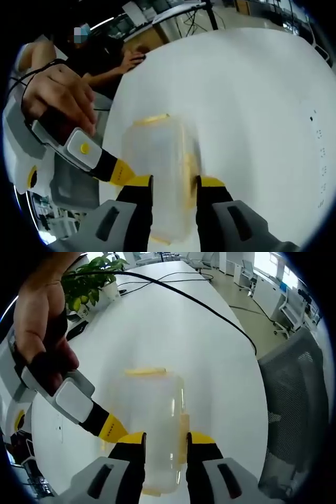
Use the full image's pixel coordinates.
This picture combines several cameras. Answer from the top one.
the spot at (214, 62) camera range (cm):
25.1
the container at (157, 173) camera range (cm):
19.9
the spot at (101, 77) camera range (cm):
47.7
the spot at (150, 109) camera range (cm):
27.3
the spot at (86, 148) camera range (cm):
6.7
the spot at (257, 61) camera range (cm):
19.4
